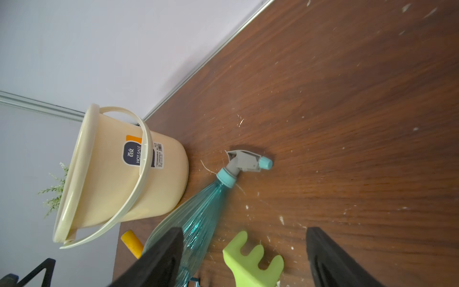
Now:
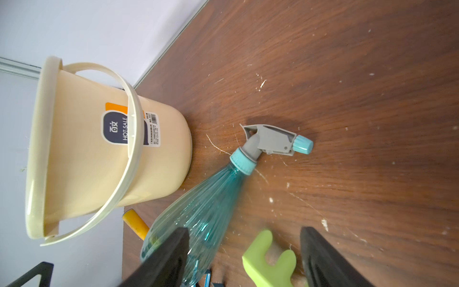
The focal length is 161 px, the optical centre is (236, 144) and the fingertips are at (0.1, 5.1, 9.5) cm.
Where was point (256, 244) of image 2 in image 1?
[234, 240]
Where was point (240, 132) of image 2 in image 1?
[226, 157]
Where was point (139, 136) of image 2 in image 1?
[148, 159]
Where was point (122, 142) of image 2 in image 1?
[135, 164]
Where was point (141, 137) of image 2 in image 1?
[149, 160]
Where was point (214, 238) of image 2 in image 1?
[202, 246]
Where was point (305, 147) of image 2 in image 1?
[266, 164]
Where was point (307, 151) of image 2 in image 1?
[268, 167]
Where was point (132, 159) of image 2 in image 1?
[142, 177]
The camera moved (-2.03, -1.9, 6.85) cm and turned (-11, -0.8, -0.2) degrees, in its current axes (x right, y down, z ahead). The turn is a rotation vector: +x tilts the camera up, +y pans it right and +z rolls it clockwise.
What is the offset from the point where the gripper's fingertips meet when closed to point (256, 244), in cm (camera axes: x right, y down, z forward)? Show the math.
In image 1: (234, 240)
Lens distortion: small
With the camera's turn undone = (234, 240) rotated by (11, 0.8, 0.2) degrees = (236, 202)
Disparity in y = 202 − 244 = -42 px
Pixels from centre = 202 − 144 = 58 px
Depth = (focal length × move down − pixels from centre × move ahead) / disparity = (161 × (-1.9) − 58 × 6.85) / (-42) = (-305.9 − 397.3) / (-42) = -703.2 / (-42) = 16.7 cm
Right of the camera ≈ 2.0 cm
Down from the camera ≈ 9.7 cm
From the fingertips = (right, down, depth) − fingertips = (2.0, 9.7, 16.7) − (0.1, 5.1, 9.5) = (1.9, 4.6, 7.2) cm
Is that point where the fingertips would close? no
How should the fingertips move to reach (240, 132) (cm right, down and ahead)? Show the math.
In image 1: (226, 157)
Lens distortion: small
With the camera's turn undone = (226, 157) rotated by (11, 0.8, 0.2) degrees = (228, 126)
Disparity in x = 228 − 240 = -12 px
Pixels from centre = 228 − 236 = -8 px
Depth = (focal length × move right − pixels from centre × move ahead) / disparity = (161 × (-2.03) − (-8) × 6.85) / (-12) = (-326.83 − (-54.8)) / (-12) = -272.03 / (-12) = 22.7 cm
Right of the camera ≈ 0.6 cm
Down from the camera ≈ -1.5 cm
From the fingertips = (right, down, depth) − fingertips = (0.6, -1.5, 22.7) − (0.1, 5.1, 9.5) = (0.5, -6.6, 13.2) cm
Is that point where the fingertips would close? no
